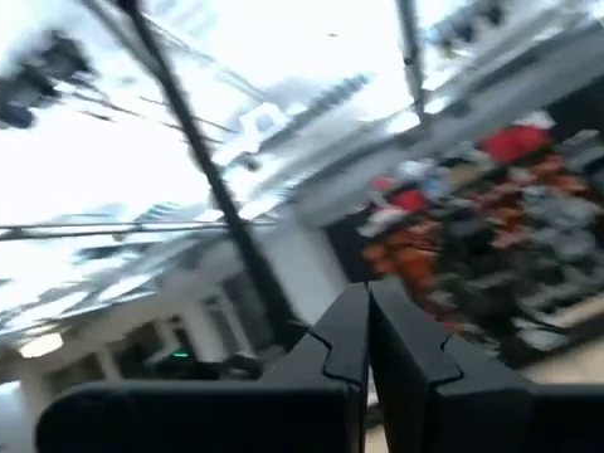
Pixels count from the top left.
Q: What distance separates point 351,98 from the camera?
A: Estimated at 378.1 cm.
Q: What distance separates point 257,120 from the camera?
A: Estimated at 356.9 cm.
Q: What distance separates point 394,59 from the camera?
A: Estimated at 355.4 cm.
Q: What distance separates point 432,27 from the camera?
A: Estimated at 337.8 cm.
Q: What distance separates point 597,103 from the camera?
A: Estimated at 352.8 cm.
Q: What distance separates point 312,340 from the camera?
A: Estimated at 7.1 cm.
